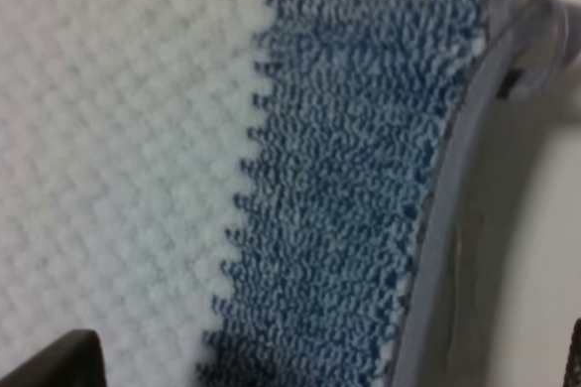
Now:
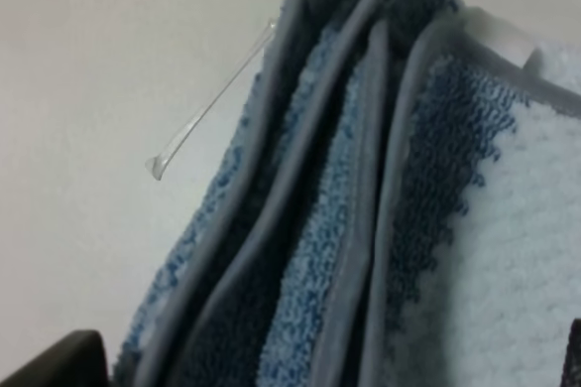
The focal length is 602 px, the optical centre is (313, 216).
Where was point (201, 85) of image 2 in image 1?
out of view
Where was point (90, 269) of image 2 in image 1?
out of view
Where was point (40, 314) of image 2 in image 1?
out of view
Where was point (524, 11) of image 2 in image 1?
out of view
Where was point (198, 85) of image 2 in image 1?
out of view
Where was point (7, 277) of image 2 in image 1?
out of view
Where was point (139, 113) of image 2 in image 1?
out of view
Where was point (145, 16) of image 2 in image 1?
out of view
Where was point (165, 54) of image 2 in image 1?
out of view
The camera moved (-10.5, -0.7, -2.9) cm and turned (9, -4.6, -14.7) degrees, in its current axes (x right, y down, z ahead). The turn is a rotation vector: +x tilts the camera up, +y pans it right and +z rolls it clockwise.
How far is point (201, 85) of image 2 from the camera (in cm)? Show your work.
Match in image 1: out of view, so can't triangulate
Depth ≈ 25.4 cm
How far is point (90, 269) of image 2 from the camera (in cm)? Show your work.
Match in image 1: out of view, so can't triangulate
Depth ≈ 24.7 cm
